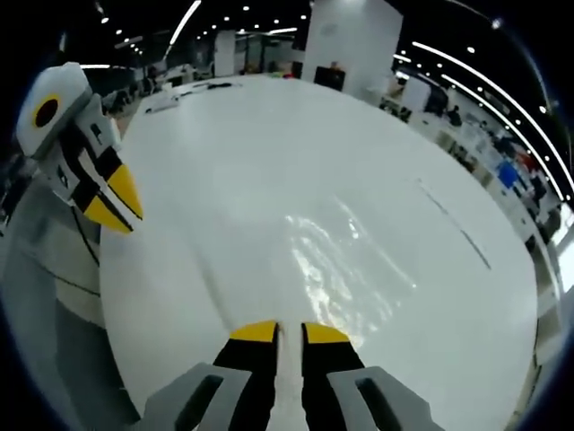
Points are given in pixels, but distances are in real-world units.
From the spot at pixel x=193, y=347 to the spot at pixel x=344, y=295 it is sixteen centimetres.
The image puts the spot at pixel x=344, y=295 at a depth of eighteen centimetres.
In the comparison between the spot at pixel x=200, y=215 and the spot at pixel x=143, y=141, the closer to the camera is the spot at pixel x=200, y=215.
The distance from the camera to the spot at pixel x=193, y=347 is thirteen centimetres.
